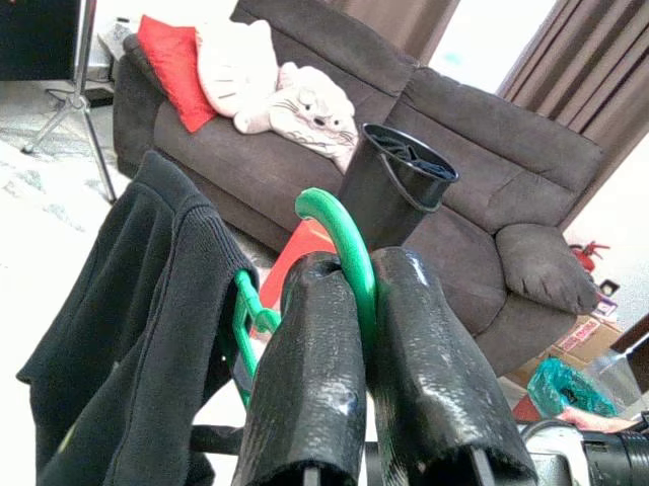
Q1. If you stretched a string from the spot at 556,273 straight to the spot at 203,44, how long would it be in cm? Roughly is fine.
A1. 134

Q2. Along the viewing direction, how far away is the spot at 616,440 in cm? Roughly is fine.
A2. 31

Q3. Range to the spot at 342,269 in cm? Roughly is fine.
A3. 8

Q4. Which of the spot at 393,184 and the spot at 556,273 is the camera farther from?
A4. spot at 556,273

